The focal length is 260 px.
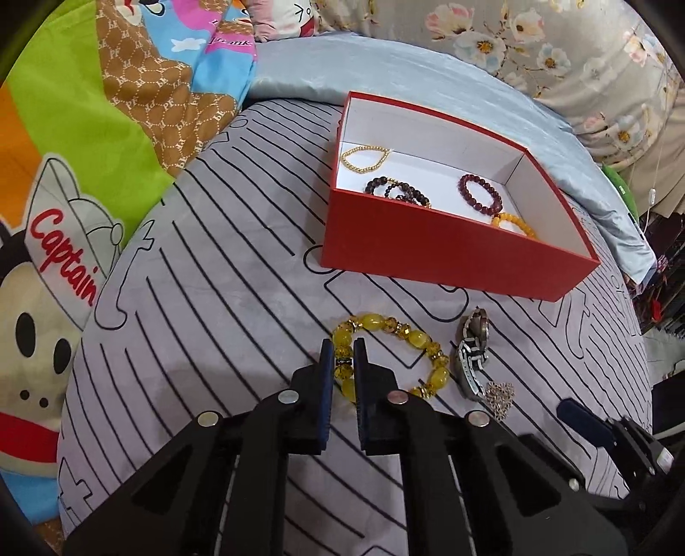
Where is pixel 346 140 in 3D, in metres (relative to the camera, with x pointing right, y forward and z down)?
(0.005, 0.269, -0.155)

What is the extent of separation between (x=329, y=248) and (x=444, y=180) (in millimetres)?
181

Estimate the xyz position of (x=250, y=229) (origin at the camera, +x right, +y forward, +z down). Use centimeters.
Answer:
(-6.7, 18.1, -3.5)

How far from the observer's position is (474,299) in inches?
7.09

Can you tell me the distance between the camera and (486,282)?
17.4cm

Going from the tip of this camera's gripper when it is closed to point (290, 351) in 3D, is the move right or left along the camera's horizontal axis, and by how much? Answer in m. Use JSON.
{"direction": "left", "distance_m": 0.029}

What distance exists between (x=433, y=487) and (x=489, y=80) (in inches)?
46.93

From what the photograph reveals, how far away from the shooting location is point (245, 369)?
0.131 m

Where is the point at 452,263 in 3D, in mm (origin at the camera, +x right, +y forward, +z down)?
(70, 159, -9)

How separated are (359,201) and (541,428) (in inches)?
8.07

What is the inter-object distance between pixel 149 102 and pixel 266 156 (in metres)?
0.184

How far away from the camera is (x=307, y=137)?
0.870 feet

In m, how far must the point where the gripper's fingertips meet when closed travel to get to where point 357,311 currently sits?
0.035

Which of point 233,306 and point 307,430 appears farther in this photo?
point 233,306

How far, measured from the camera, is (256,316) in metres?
0.148

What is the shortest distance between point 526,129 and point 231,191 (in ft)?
2.061

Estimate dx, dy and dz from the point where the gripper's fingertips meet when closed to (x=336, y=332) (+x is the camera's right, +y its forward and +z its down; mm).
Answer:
(-3, 19, -3)

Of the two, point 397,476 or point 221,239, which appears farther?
point 221,239

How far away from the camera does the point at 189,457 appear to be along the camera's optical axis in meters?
0.049

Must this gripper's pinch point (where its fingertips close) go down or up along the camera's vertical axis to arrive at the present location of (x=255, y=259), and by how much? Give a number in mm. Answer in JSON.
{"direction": "up", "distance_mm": 47}

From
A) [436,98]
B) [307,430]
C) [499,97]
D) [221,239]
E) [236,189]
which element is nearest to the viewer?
[307,430]

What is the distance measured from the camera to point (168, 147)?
25.0 centimetres

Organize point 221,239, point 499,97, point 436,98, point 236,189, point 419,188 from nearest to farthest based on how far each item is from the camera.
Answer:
point 221,239 → point 236,189 → point 419,188 → point 436,98 → point 499,97

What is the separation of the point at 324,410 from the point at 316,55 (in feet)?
2.039

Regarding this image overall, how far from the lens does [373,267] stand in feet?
0.557

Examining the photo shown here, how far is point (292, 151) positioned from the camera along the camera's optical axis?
0.243m
